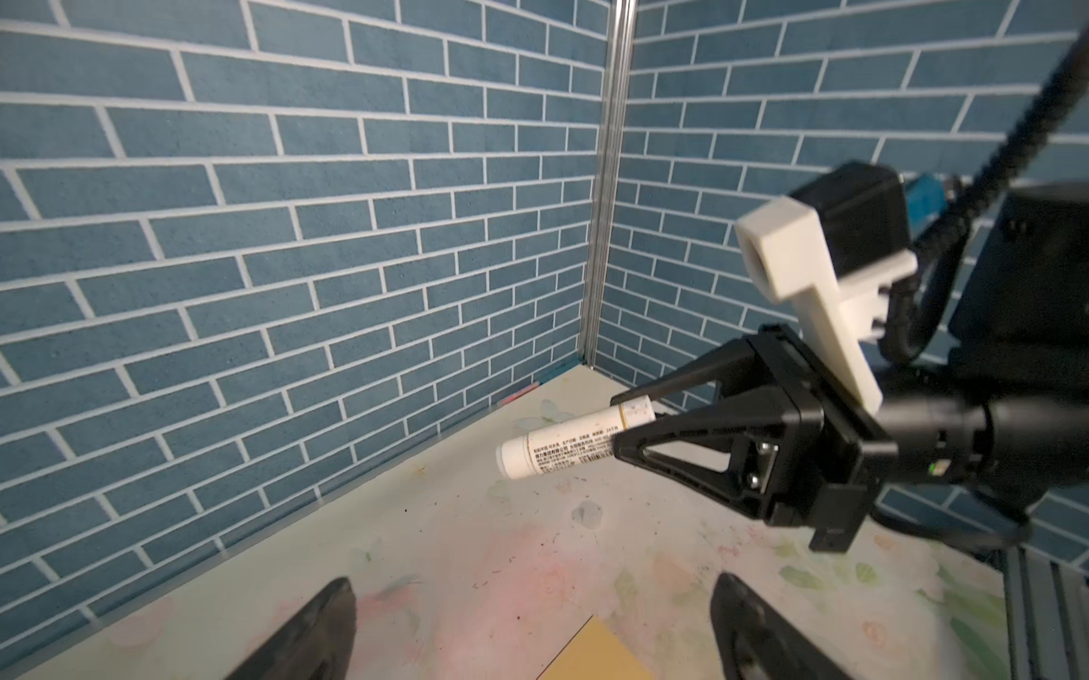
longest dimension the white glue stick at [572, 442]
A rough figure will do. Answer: approximately 4 inches
